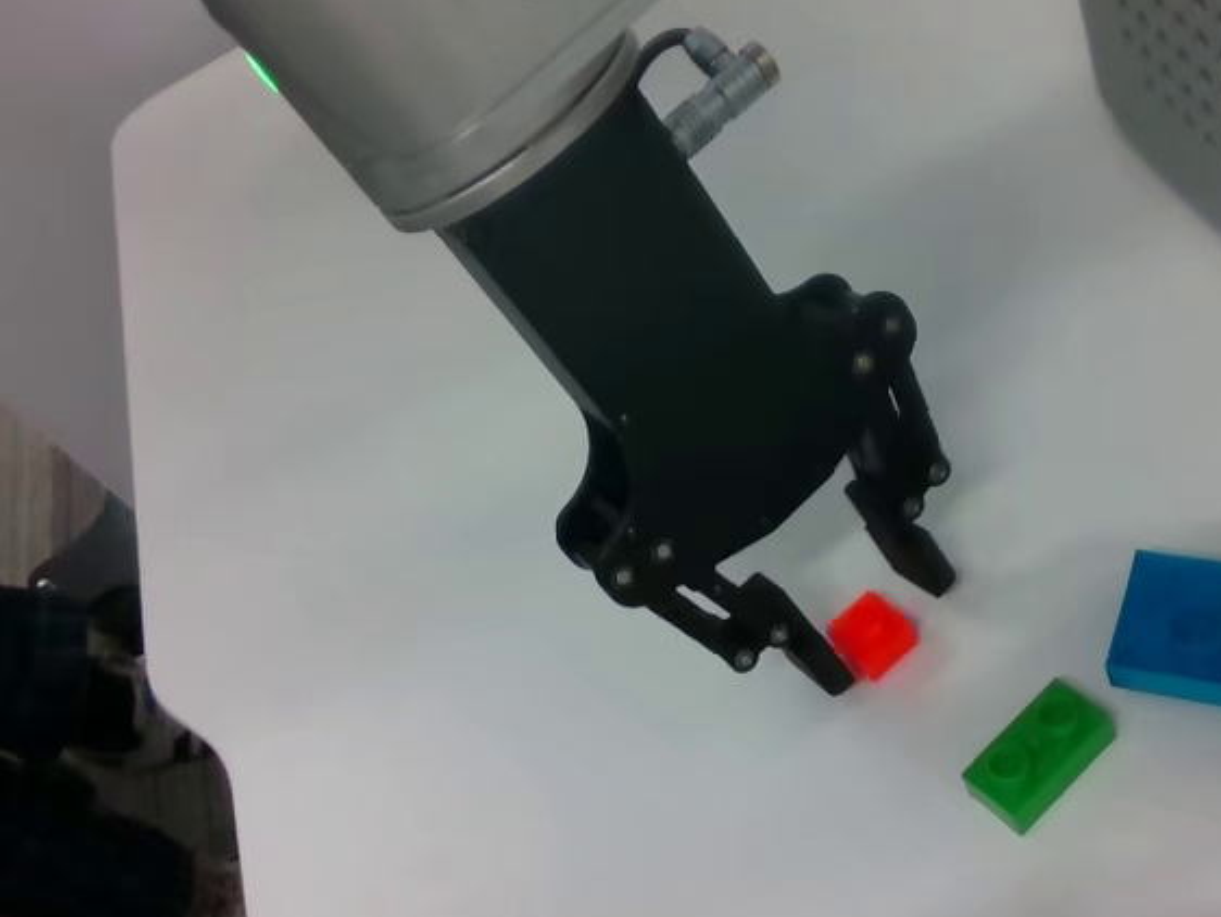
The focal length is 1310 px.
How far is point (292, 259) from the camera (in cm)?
53.1
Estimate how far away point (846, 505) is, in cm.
35.5
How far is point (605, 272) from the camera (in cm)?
23.7
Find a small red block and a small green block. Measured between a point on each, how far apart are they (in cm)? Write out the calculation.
Small red block: at (872, 633), depth ≈ 31.8 cm
Small green block: at (1039, 752), depth ≈ 28.4 cm
Offset across the image ≈ 3.8 cm
Depth offset = 31.8 - 28.4 = 3.4 cm
Straight-line distance = √(offset across the image² + depth offset²) = √(3.8² + 3.4²) = 5.1 cm
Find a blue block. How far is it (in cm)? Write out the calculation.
Pixel: (1200, 620)
Edge pixels: (1183, 699), (1206, 562)
Size in pixels = √((1206 - 1183)² + (699 - 562)²) = 139 px
Actual size ≈ 3.2 cm
Distance from the camera = focal length × actual size / size in pixels = 1310 × 3.2 / 139 = 30.2 cm
